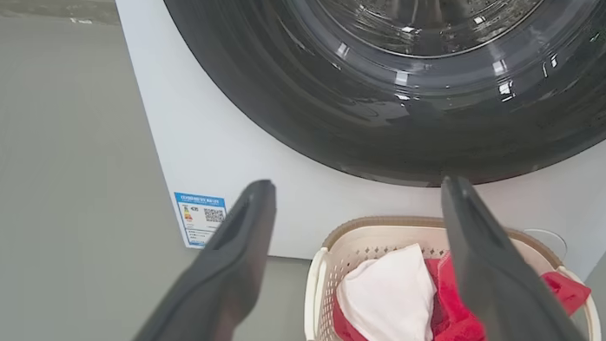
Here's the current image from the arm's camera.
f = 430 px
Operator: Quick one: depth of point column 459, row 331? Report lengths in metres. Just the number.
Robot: 0.423
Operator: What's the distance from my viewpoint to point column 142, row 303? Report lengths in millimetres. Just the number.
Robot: 557
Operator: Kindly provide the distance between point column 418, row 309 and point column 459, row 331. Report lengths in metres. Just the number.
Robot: 0.051
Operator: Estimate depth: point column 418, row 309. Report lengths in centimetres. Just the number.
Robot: 45.9
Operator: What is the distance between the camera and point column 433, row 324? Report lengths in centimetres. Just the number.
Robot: 47.7
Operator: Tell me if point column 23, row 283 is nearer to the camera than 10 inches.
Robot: Nope
